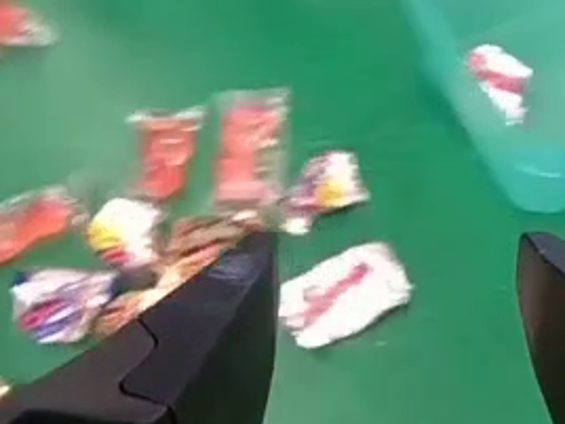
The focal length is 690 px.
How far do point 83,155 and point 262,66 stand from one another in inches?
4.06

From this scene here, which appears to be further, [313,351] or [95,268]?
[95,268]

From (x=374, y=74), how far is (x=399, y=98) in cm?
2.1

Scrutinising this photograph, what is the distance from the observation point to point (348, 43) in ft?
1.206

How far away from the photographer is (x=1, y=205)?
1.150ft

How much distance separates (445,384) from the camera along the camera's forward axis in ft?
0.887

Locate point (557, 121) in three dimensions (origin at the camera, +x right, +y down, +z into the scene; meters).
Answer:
(0.132, -0.043, 0.316)

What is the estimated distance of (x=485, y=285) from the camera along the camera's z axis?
28.7 centimetres

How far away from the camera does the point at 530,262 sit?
10.1 cm

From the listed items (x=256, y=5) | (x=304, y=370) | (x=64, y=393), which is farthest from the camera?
(x=256, y=5)

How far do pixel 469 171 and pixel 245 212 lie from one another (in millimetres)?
106

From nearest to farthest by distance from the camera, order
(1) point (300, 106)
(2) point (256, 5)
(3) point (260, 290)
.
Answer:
(3) point (260, 290) → (1) point (300, 106) → (2) point (256, 5)

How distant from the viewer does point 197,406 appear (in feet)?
0.214

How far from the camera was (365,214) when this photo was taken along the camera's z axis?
315 mm

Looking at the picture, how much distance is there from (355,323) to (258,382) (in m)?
0.197

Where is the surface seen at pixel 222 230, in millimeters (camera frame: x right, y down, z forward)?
(-26, 8, 311)

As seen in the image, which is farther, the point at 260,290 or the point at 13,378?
the point at 13,378

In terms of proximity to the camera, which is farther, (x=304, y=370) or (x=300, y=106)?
(x=300, y=106)

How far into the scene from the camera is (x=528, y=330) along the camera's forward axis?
3.98 inches

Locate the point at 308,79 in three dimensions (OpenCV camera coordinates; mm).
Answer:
(14, -70, 360)

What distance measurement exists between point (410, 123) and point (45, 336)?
0.625 ft

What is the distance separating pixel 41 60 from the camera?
40.1cm

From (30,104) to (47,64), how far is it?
0.097 feet
